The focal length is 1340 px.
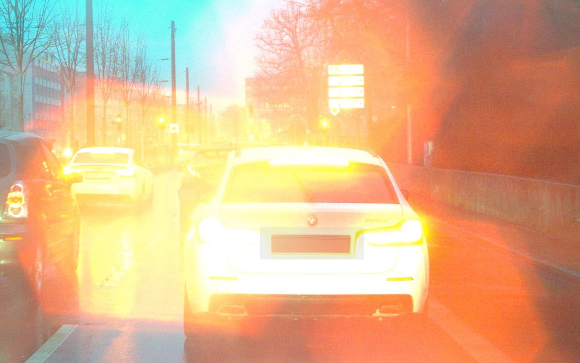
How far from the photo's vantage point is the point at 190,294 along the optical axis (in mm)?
9202

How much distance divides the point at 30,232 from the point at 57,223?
0.25 meters

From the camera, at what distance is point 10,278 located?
11.6m

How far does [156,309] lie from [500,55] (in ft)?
72.8

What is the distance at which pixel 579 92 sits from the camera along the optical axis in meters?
23.3

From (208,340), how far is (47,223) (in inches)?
120

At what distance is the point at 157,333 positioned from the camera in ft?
30.4

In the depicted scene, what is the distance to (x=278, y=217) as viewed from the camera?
30.2 ft

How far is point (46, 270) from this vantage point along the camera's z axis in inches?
490

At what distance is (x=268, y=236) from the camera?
9.23 m

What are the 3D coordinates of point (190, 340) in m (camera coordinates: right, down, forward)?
(-0.67, 1.06, 9.04)

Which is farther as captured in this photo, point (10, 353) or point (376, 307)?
point (10, 353)

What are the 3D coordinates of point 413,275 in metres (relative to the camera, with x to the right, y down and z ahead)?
(0.85, 0.64, 9.28)

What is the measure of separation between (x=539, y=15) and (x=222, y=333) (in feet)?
73.2

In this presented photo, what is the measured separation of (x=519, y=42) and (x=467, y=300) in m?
21.0

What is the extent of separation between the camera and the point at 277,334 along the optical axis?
9195mm

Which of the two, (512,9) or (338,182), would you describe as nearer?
(338,182)

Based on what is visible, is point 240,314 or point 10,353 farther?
point 10,353

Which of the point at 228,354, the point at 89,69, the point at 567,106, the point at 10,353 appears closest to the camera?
the point at 228,354

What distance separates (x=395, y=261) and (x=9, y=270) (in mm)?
3947

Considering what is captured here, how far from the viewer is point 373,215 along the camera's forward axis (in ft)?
30.4

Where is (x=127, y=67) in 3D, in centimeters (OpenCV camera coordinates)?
(-686, -478, 5639)

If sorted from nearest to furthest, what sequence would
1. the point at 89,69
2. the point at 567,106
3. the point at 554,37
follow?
the point at 567,106 → the point at 554,37 → the point at 89,69
